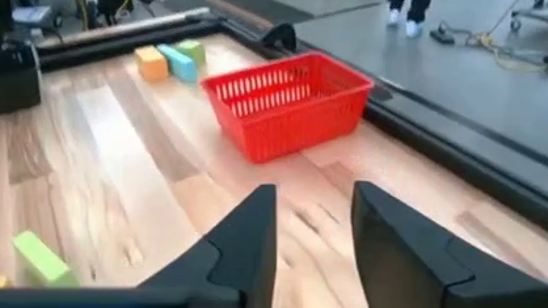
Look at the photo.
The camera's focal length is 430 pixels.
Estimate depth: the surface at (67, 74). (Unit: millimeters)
Approximately 633 mm.

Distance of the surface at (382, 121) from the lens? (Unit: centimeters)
Approximately 45.3 cm.

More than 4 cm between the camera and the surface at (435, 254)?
Yes.

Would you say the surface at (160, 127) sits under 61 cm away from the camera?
Yes.

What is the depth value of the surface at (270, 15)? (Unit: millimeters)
Approximately 3512 mm.

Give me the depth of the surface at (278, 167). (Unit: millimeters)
Approximately 410 mm.

